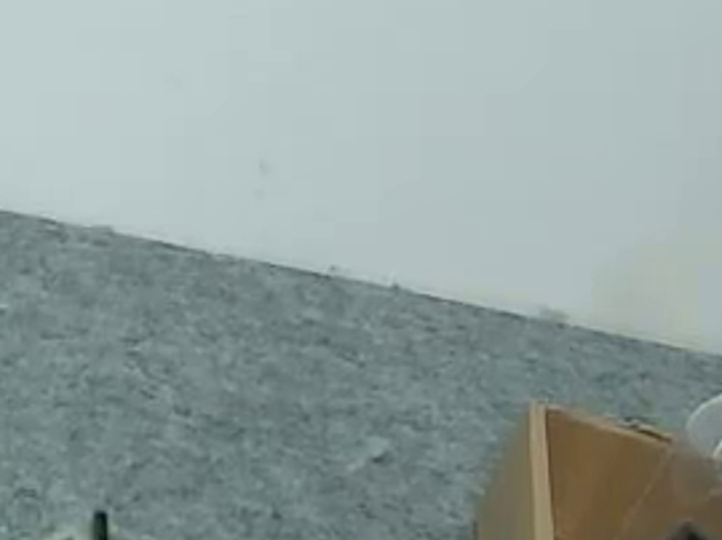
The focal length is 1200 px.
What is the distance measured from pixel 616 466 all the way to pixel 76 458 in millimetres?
206

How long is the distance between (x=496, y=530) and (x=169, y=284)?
0.205m

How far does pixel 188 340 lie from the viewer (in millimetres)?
539

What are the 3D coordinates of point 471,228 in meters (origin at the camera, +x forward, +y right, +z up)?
(0.633, 0.057, 0.021)

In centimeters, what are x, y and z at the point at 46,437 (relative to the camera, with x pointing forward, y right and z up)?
(46.1, -12.3, -6.5)

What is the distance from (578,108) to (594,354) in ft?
0.402

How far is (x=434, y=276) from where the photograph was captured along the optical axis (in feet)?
2.115

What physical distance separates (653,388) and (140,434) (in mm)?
267

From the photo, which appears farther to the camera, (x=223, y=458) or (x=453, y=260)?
(x=453, y=260)

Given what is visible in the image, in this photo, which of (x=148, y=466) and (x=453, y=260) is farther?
(x=453, y=260)

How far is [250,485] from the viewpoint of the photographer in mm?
473

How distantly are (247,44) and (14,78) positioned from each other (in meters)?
0.115

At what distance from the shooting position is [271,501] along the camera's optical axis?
0.469 metres

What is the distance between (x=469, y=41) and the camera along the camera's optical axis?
57.9cm

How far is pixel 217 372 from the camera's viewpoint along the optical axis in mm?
526

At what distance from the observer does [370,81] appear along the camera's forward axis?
0.589 m

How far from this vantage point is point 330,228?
0.629 meters

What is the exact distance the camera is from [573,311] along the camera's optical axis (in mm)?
658

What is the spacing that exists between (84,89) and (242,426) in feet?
0.640

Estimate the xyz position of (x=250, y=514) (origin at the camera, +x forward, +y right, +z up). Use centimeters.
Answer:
(45.8, -4.2, -9.4)
